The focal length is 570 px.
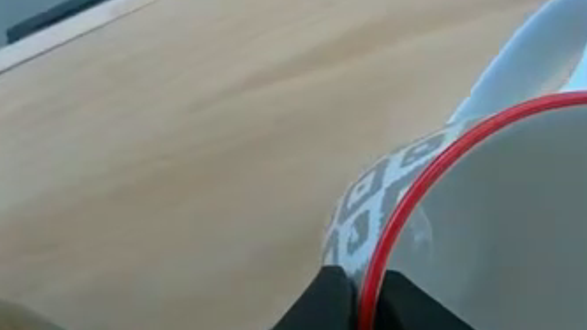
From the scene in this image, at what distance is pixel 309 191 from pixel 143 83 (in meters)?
0.095

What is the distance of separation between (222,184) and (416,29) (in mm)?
127

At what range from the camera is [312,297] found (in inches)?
3.55

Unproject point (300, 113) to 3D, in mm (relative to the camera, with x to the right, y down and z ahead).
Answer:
(4, -24, 279)

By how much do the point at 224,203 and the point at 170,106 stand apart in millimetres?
54

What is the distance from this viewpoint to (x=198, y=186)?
0.266 meters

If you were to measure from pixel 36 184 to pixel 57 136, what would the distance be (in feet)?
0.079

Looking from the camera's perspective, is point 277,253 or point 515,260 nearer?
point 515,260

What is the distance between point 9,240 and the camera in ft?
0.828

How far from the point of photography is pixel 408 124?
28.2cm

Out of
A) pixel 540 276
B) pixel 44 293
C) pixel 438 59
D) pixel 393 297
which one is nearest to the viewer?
pixel 393 297

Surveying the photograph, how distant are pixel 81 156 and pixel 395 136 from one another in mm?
149

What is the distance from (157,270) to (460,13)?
0.654 ft

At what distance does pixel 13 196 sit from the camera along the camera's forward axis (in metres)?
0.258

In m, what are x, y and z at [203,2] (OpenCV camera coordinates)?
(-0.045, -0.081, 0.293)

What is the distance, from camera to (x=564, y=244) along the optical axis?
13.7cm

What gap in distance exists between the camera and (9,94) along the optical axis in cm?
27.1

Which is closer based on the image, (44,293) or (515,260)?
(515,260)

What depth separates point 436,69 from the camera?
11.44 inches

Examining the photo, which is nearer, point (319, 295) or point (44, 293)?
point (319, 295)

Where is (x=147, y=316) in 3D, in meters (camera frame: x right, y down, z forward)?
(-0.064, 0.067, 0.249)

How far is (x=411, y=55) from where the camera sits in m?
0.291

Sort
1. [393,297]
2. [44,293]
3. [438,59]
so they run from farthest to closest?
1. [438,59]
2. [44,293]
3. [393,297]
